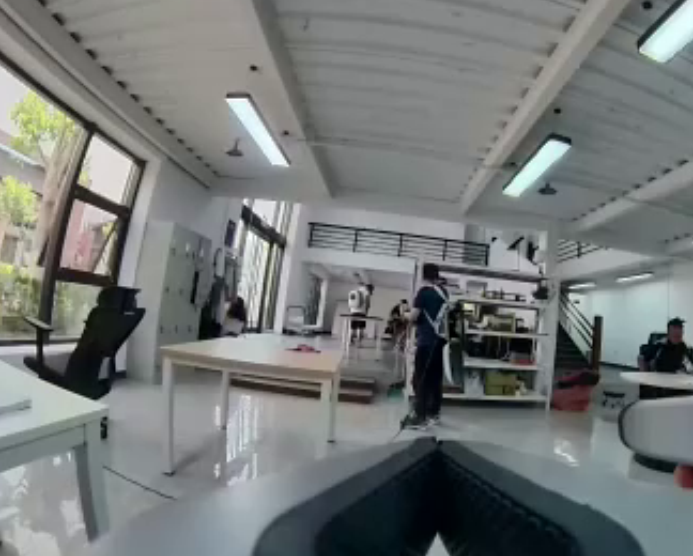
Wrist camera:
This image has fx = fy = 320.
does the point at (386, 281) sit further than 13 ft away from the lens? Yes
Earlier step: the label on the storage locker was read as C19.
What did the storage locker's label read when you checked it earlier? The locker's label read C19.
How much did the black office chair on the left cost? Can't tell from the photo.
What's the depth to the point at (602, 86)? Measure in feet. Approx. 5.6 ft
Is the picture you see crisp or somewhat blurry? Somewhat blurry.
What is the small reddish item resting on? The wooden-topped table.
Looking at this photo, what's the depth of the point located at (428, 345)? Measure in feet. Approx. 9.0 ft
